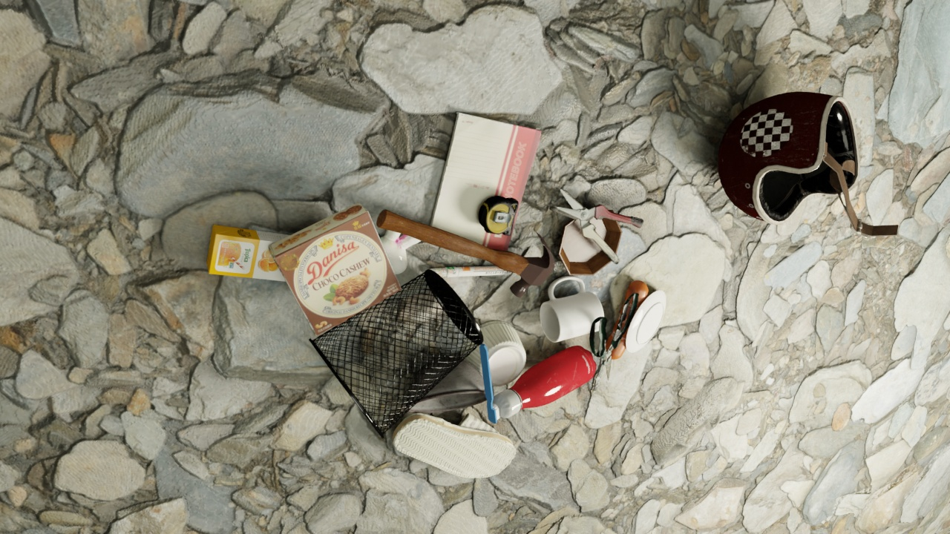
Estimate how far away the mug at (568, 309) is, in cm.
122.2
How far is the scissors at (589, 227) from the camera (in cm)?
117.1
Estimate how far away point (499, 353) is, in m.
1.165
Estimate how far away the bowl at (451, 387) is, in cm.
114.7
